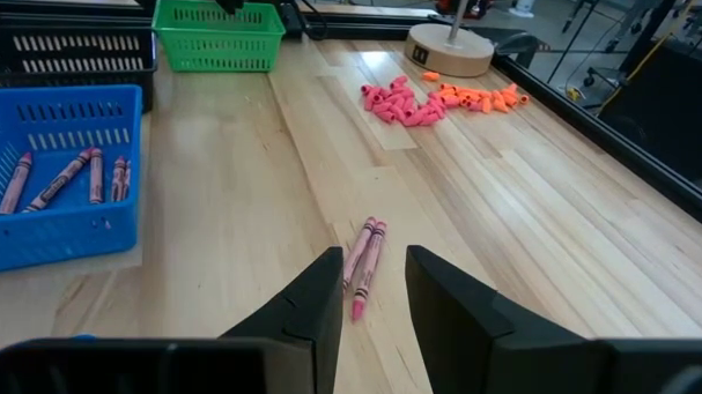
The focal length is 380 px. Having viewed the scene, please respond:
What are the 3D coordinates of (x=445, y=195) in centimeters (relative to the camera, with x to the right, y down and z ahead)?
(9.1, -0.1, 36.4)

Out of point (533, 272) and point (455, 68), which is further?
point (455, 68)

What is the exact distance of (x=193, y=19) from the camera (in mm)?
511

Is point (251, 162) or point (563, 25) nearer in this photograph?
point (251, 162)

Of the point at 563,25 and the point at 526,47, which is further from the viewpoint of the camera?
the point at 563,25

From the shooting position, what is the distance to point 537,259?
32.0 centimetres

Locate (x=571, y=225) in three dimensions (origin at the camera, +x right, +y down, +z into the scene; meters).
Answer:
(0.211, 0.028, 0.360)

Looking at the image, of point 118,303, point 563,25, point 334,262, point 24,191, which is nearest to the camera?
point 334,262

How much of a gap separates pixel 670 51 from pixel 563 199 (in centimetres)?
210.8

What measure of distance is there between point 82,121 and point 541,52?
3.763 metres

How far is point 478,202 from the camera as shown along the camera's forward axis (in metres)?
0.364

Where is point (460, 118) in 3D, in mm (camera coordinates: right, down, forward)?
(141, -101, 484)

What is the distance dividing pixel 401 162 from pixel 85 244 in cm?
28.2

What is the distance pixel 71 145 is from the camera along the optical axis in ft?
1.056

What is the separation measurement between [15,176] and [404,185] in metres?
0.324

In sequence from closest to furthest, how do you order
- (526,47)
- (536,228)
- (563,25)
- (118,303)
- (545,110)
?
(118,303), (536,228), (545,110), (526,47), (563,25)

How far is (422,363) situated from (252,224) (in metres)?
0.161

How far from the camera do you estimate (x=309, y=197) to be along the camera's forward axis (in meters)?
0.333

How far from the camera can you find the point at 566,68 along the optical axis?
307.9 cm

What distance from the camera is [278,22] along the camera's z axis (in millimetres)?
484

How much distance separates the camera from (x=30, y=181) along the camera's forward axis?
0.292 m

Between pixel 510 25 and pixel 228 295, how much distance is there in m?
4.137

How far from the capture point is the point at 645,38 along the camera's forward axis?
2.648m
